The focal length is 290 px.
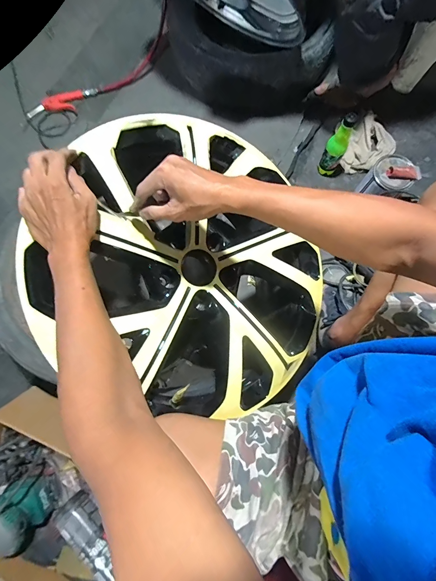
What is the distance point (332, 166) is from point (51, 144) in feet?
3.023

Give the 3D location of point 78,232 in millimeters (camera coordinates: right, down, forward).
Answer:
(-180, -75, 374)

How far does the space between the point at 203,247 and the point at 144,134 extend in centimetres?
22.1

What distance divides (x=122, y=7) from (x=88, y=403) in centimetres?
140.2

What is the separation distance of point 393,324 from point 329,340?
0.763 ft

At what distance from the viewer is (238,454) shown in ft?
1.322

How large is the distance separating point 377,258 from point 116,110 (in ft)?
3.353

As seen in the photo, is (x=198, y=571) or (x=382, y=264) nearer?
(x=198, y=571)

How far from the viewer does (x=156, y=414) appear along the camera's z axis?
1.487 ft

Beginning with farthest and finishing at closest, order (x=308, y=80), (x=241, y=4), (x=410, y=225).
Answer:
1. (x=308, y=80)
2. (x=241, y=4)
3. (x=410, y=225)

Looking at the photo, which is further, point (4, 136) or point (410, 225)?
point (4, 136)

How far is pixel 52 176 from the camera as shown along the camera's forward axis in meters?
0.377

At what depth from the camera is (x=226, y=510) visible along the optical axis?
1.192 ft

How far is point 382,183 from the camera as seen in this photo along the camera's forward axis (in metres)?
0.743

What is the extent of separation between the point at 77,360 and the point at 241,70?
36.10 inches

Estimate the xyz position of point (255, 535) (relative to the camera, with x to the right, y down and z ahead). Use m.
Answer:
(0.047, 0.309, 0.365)

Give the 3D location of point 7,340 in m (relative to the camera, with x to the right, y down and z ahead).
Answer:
(-0.476, 0.114, 0.654)

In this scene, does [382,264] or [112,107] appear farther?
[112,107]

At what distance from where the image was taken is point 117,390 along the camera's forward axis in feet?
0.888

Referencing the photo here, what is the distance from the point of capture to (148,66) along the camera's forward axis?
3.139 ft

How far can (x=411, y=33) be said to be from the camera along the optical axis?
807 millimetres

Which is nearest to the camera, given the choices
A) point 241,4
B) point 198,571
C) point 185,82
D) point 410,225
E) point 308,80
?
point 198,571

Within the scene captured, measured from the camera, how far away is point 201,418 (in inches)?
17.94
